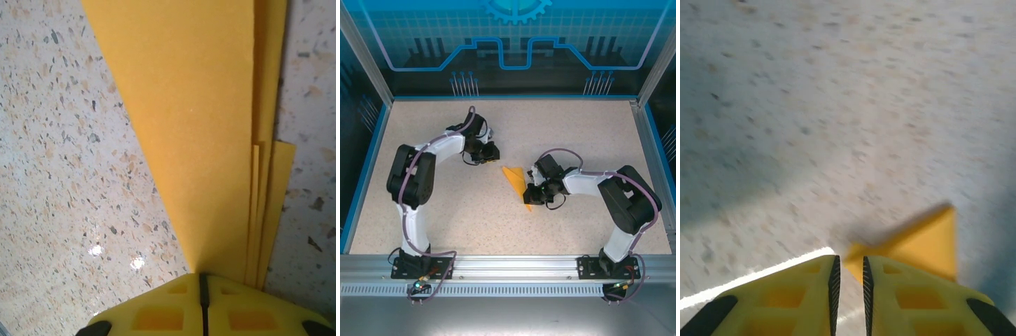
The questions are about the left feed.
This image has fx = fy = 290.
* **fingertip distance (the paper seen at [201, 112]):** 6 cm
